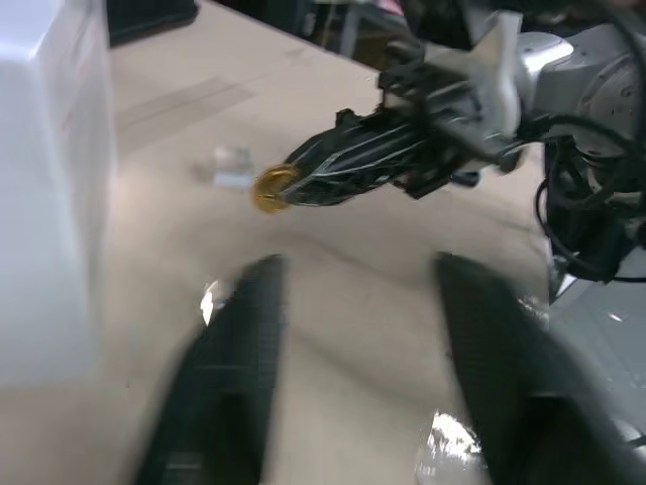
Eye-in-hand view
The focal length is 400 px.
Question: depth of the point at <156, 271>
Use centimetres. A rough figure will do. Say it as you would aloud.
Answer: Twenty-three centimetres

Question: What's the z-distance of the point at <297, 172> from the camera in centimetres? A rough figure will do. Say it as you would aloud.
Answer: Seventeen centimetres

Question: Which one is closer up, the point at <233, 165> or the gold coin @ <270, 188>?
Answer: The gold coin @ <270, 188>

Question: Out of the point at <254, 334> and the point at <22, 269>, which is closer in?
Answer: The point at <254, 334>

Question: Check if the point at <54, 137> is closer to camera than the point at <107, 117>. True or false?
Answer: True

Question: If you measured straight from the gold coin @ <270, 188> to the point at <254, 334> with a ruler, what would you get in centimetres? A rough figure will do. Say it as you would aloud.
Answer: Eleven centimetres

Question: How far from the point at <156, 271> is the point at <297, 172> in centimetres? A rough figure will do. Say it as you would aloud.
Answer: Eleven centimetres

